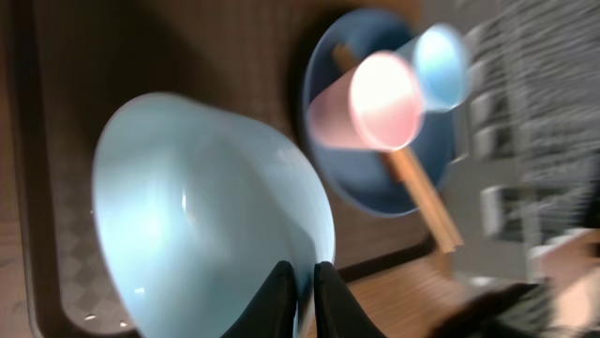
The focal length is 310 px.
Quick question: the pink-inside cup or the blue plate near [369, 29], which is farther from the gripper's fingertips?
[a] the pink-inside cup [b] the blue plate
b
Seen from the wrist camera, is moving the brown tray near [100, 51] toward the blue plate near [369, 29] a move to the right or to the left?
[a] right [b] left
a
In the wrist camera image, which vertical direction is the brown tray near [100, 51] from the pink-inside cup? Select down or up.
[a] down [b] up
b
